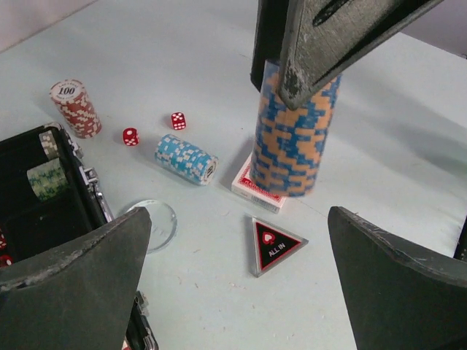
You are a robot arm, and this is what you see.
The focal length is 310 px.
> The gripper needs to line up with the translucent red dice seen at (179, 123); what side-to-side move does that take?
8.0 centimeters to the left
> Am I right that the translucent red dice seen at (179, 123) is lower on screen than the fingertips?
no
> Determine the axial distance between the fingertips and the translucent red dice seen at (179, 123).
24.6 centimeters
